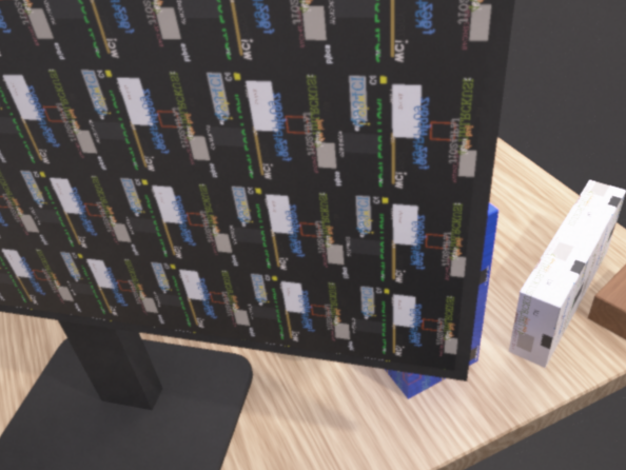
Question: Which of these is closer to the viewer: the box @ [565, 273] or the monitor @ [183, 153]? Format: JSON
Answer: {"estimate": "monitor"}

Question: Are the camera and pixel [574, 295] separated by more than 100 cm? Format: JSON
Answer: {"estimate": false}

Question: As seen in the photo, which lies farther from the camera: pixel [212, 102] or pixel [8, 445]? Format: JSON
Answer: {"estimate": "pixel [8, 445]"}

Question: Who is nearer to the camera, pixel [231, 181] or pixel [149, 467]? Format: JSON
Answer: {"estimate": "pixel [231, 181]"}

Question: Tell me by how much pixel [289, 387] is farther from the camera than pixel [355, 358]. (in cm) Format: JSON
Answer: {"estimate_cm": 16.7}

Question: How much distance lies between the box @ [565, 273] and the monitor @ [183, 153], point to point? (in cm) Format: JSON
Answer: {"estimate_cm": 38.2}

